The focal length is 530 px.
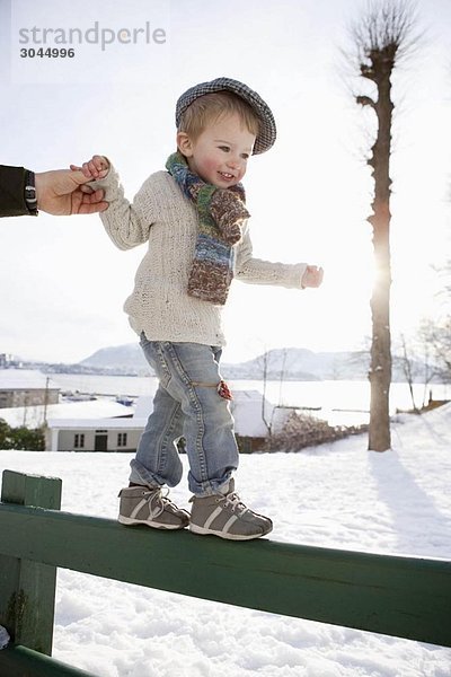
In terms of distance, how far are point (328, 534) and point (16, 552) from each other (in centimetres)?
279

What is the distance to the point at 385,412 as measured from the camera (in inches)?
364

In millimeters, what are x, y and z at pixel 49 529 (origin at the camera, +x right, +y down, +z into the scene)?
(-596, 645, 1785)

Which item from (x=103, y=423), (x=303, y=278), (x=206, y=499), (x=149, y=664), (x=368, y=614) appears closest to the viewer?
(x=368, y=614)

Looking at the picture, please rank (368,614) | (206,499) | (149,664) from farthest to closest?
(149,664) > (206,499) > (368,614)

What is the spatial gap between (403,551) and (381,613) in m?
2.79

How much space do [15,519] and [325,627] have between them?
5.68ft

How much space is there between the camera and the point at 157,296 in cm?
169

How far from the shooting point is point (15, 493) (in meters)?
2.02

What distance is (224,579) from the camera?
1.39 meters

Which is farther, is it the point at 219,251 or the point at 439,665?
the point at 439,665

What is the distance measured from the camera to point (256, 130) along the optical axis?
1787mm

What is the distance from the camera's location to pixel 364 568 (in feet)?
3.92

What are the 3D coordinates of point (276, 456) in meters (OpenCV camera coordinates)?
(0.93, 2.13, 9.55)

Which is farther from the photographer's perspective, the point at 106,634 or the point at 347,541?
the point at 347,541

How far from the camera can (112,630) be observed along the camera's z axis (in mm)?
2656

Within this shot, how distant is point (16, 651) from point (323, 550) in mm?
1244

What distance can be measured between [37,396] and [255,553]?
53867 millimetres

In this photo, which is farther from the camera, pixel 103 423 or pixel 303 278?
pixel 103 423

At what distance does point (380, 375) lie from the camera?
9.23 m

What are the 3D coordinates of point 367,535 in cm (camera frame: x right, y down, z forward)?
(110, 152, 409)

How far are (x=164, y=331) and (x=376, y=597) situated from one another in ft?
3.07

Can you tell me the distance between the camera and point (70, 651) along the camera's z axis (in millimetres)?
2418
